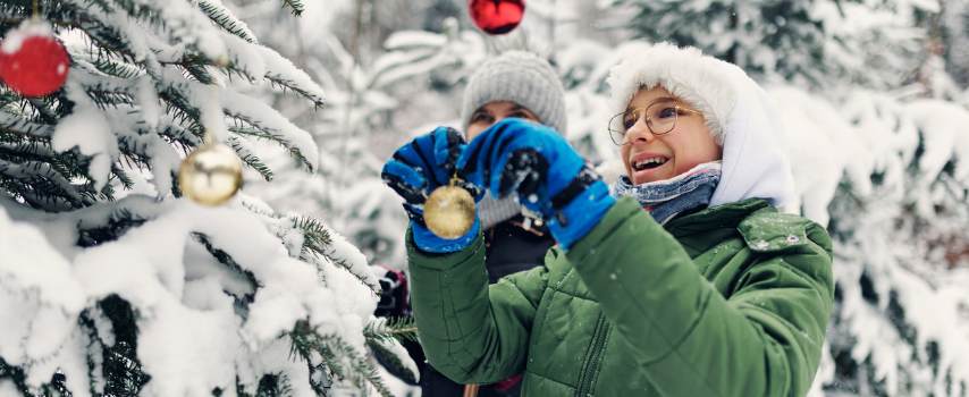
Question: For the eyeglasses and the dark blue glove near (538, 176), whose distance to the camera is larger?
Answer: eyeglasses

Question: Could you tell me the width of the gold glitter ornament near (210, 175) in m? Number only.
Answer: 0.06

Question: What's the depth of the white knit hat near (721, 113) in this frame in m? Number only.
Answer: 1.34

Question: need distance the dark blue glove near (538, 176) to the eyeglasses near (652, 119)
(Unit: m) Number only.
Answer: 0.45

Question: What's your best estimate of how long the white knit hat near (721, 113) is in m? Number only.
Answer: 0.33

